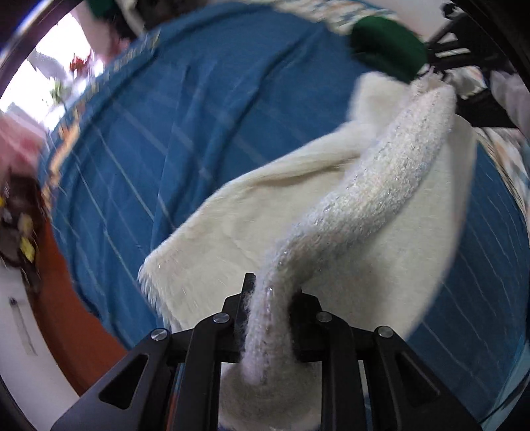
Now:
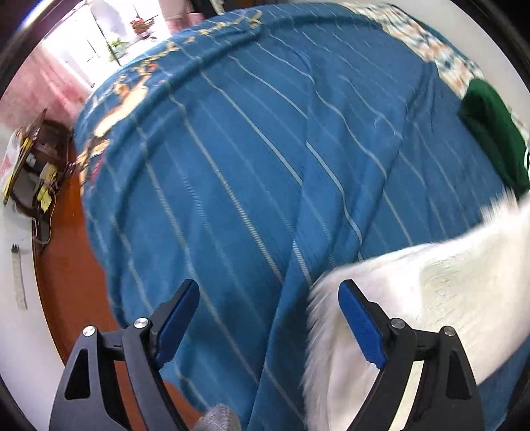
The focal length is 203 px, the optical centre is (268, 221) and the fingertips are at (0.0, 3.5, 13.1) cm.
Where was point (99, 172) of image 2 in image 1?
[57, 196]
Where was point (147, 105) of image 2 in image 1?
[79, 139]
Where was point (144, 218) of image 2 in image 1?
[83, 213]
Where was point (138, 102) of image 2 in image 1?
[74, 138]
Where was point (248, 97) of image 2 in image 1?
[143, 108]
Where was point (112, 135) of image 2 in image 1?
[62, 169]
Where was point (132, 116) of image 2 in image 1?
[71, 150]
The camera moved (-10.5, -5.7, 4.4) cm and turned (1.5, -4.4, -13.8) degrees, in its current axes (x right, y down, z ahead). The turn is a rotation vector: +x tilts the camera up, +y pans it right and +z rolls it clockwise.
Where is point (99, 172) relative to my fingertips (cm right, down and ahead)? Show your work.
Match in image 1: (57, 196)
Lens distortion: too large to triangulate
Depth by eye: about 16.7 cm
Right of the camera: about -19.5 cm
Down from the camera: about -5.7 cm
Offset = (right, down, depth) - fingertips = (-19.5, -5.7, 16.7) - (0.0, 3.5, 13.1) = (-19.5, -9.2, 3.6) cm
Is that point where the fingertips would close? no
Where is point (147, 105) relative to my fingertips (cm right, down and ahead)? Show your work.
Match in image 1: (79, 139)
Lens distortion: too large to triangulate
Depth by eye: about 18.5 cm
Right of the camera: about -14.8 cm
Down from the camera: about -14.2 cm
Offset = (right, down, depth) - fingertips = (-14.8, -14.2, 18.5) - (0.0, 3.5, 13.1) = (-14.8, -17.7, 5.4) cm
Is that point where the fingertips would close? no
